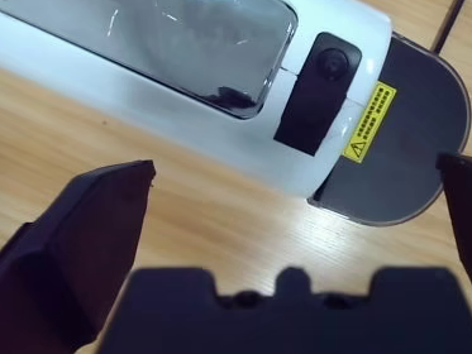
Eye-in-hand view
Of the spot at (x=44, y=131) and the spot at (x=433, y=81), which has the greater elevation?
spot at (x=433, y=81)
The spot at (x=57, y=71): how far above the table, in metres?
0.202
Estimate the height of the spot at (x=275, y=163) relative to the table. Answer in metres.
0.206
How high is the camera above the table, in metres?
0.375
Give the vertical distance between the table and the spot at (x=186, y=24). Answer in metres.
0.220
